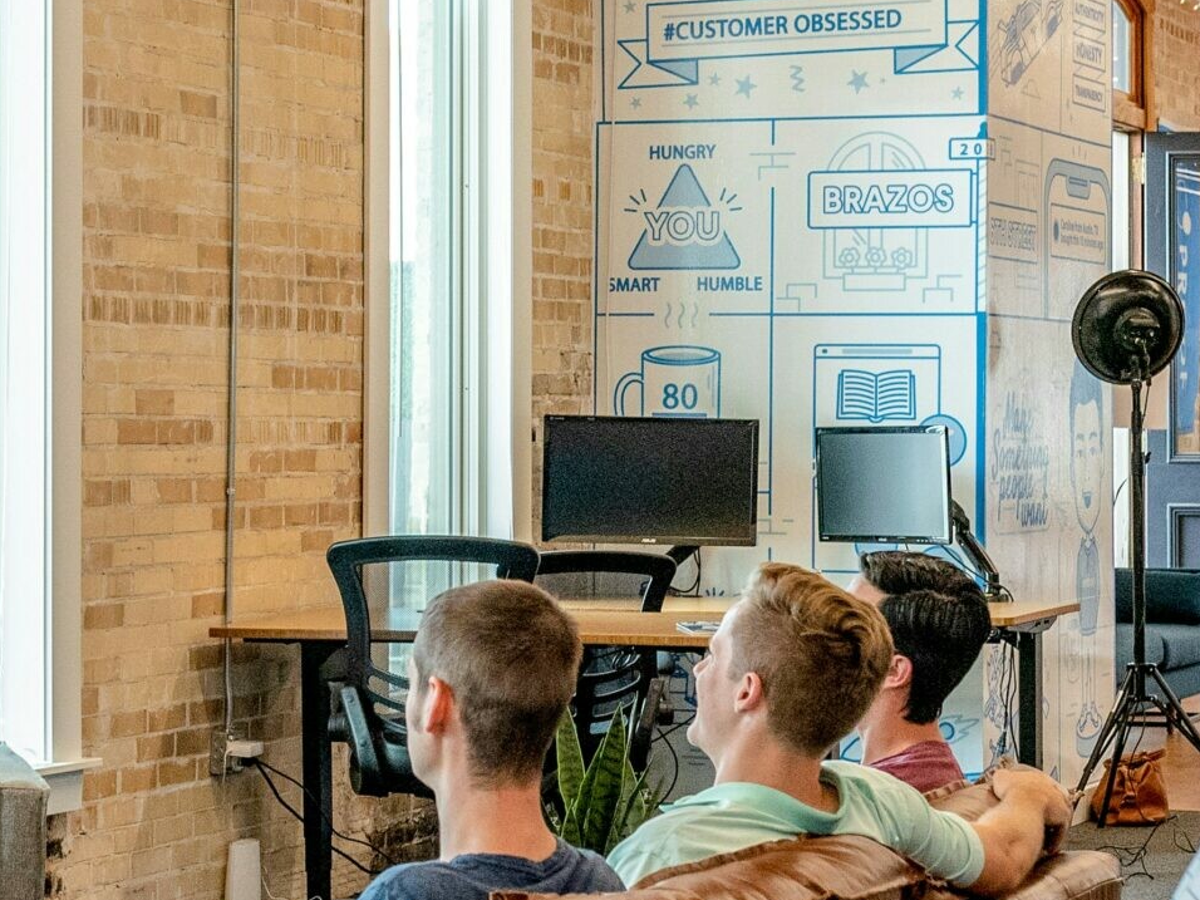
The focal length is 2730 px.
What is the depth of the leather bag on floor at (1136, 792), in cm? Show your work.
Endpoints: (1131, 753), (1131, 825)
Physical size ≈ 24.0 cm
Size in the image = 825 - 753 = 72 px
Distance = focal length * physical size / size in the image = 2730 * 24.0 / 72 = 910.0 cm
